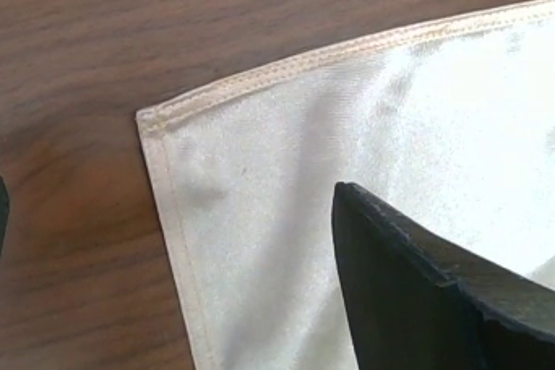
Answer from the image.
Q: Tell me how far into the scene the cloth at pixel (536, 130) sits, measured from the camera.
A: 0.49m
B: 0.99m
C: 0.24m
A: C
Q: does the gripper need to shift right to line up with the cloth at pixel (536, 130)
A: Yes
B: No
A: A
